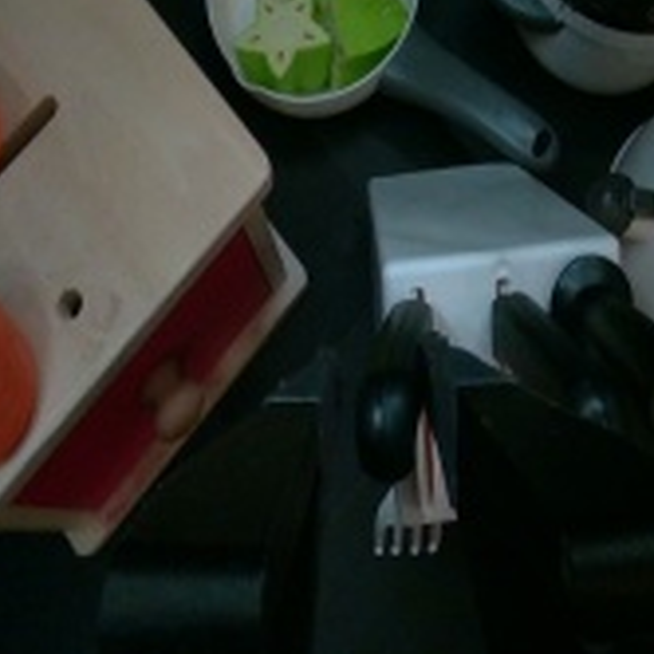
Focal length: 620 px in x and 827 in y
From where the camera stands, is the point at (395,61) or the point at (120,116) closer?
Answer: point at (120,116)
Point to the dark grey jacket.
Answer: no dark grey jacket in this image
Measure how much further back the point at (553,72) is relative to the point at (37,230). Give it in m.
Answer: 0.077
